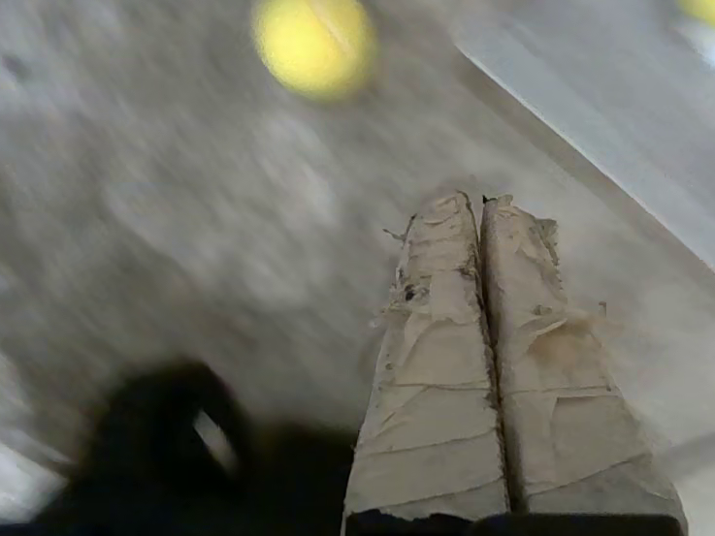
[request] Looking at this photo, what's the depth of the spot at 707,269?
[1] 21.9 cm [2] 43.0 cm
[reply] [2]
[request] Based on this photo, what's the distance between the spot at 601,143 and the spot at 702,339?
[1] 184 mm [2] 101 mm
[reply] [1]
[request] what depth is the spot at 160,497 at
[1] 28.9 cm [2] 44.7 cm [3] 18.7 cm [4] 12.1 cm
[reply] [2]
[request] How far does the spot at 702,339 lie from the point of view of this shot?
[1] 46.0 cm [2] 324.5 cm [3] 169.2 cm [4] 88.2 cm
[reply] [1]
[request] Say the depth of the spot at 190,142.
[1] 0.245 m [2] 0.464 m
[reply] [2]
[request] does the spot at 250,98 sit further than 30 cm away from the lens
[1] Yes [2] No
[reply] [1]
